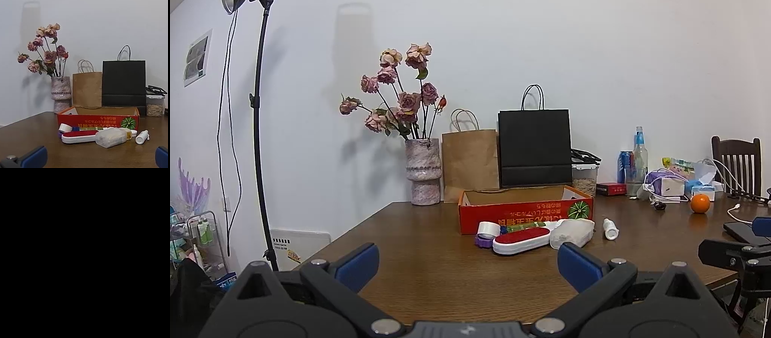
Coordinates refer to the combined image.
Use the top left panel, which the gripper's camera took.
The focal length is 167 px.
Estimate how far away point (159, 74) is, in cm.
100.7
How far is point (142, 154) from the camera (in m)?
0.449
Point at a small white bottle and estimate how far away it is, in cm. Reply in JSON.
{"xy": [142, 137], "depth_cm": 52.4}
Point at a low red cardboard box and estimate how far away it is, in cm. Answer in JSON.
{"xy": [99, 121], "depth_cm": 65.2}
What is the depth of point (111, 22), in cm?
101.5
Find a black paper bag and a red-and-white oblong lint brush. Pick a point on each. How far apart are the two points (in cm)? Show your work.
Black paper bag: at (123, 83), depth ≈ 95.3 cm
Red-and-white oblong lint brush: at (79, 137), depth ≈ 53.2 cm
Difference in the image plane ≈ 31.1 cm
Depth difference = 95.3 - 53.2 = 42.1 cm
Total distance = √(difference in the image plane² + depth difference²) = √(31.1² + 42.1²) = 52.3 cm
